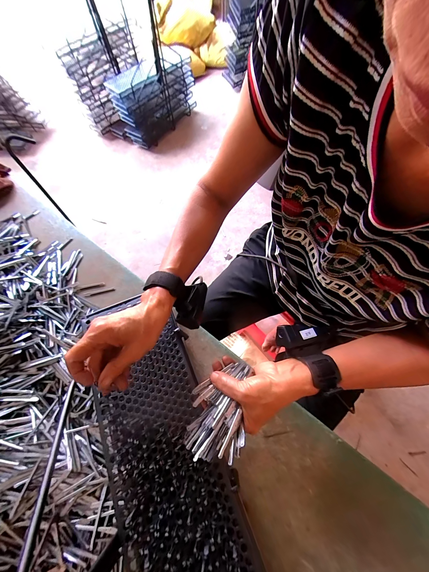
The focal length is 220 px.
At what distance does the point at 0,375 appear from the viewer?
0.371m

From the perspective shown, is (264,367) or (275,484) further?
(275,484)

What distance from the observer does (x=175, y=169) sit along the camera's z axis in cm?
142.7

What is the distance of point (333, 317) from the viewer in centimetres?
40.4

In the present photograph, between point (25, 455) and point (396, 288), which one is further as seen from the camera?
point (25, 455)

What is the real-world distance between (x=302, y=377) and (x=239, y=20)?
234.9cm

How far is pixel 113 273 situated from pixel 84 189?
3.886 ft

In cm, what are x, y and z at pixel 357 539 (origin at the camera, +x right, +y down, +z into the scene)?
(19.6, 34.8, 30.4)

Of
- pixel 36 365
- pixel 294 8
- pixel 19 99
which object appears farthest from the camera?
pixel 19 99

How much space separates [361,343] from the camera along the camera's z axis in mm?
304

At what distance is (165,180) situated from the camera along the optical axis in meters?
1.404

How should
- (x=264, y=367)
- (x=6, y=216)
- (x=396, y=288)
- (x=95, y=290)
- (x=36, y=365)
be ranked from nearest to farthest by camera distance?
(x=396, y=288)
(x=264, y=367)
(x=36, y=365)
(x=95, y=290)
(x=6, y=216)

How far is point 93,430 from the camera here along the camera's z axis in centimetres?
36.3

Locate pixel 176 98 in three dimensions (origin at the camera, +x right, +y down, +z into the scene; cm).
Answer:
(-25.6, -127.3, 150.4)

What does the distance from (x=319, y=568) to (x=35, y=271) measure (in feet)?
2.258

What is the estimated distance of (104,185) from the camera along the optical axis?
1414mm

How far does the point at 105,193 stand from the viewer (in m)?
1.371

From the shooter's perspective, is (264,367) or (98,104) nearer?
(264,367)

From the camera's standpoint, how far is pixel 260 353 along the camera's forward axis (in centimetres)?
94.5

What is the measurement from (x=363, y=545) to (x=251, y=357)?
0.646m

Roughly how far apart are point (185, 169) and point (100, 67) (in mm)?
678

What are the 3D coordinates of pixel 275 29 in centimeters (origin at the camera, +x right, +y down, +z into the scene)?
(5.0, -21.1, 18.2)

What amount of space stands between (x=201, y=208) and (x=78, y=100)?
159.8cm
